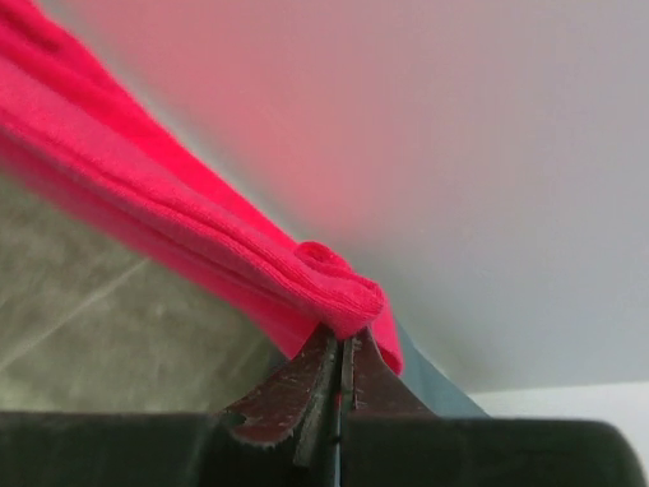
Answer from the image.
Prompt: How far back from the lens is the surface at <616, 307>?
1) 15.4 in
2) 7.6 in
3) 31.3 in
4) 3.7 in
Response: 1

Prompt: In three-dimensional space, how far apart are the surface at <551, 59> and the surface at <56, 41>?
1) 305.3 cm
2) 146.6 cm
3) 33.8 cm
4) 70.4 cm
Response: 3

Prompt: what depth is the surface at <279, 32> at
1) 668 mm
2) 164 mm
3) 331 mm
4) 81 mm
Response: 3

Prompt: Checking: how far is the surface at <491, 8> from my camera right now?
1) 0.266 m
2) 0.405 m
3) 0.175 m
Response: 1

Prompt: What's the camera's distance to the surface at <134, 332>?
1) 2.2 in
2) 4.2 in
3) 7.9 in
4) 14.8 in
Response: 4

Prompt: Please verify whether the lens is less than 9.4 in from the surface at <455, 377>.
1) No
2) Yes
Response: 1

